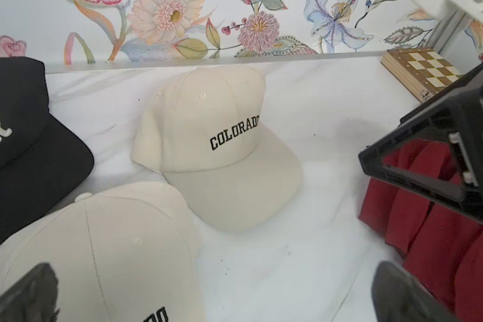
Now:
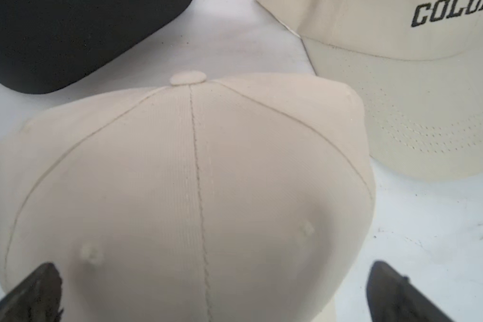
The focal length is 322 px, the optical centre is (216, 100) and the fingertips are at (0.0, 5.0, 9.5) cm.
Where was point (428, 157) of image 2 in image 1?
[243, 215]
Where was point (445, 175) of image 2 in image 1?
[254, 222]
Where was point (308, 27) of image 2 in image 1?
[164, 166]
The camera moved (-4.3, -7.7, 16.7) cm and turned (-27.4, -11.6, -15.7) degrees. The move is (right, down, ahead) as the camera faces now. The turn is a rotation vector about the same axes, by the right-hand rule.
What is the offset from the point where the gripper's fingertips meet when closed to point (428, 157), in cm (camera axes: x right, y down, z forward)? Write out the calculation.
Same point in image 1: (243, 215)
Lens distortion: small
With the camera's turn undone = (243, 215) rotated by (27.4, 11.6, 15.7) degrees = (297, 71)
Parallax in x = 297 − 428 = -131 px
Pixels from centre = 297 − 216 = 81 px
Depth = (focal length × move right − pixels from centre × move ahead) ÷ parallax = (322 × (-4.3) − 81 × 16.7) ÷ (-131) = (-1384.6 − 1352.7) ÷ (-131) = -2737.3 ÷ (-131) = 20.9 cm
Right of the camera ≈ 13.8 cm
Down from the camera ≈ 3.5 cm
From the fingertips = (right, down, depth) − fingertips = (13.8, 3.5, 20.9) − (0.0, 5.0, 9.5) = (13.8, -1.5, 11.4) cm
Is that point where the fingertips would close? no
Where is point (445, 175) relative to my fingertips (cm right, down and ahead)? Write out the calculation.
Same point in image 1: (254, 222)
Lens distortion: small
With the camera's turn undone = (254, 222) rotated by (27.4, 11.6, 15.7) degrees = (305, 80)
Parallax in x = 305 − 445 = -140 px
Pixels from centre = 305 − 216 = 89 px
Depth = (focal length × move right − pixels from centre × move ahead) ÷ parallax = (322 × (-4.3) − 89 × 16.7) ÷ (-140) = (-1384.6 − 1486.3) ÷ (-140) = -2870.9 ÷ (-140) = 20.5 cm
Right of the camera ≈ 14.7 cm
Down from the camera ≈ 4.5 cm
From the fingertips = (right, down, depth) − fingertips = (14.7, 4.5, 20.5) − (0.0, 5.0, 9.5) = (14.7, -0.5, 11.0) cm
Is that point where the fingertips would close? no
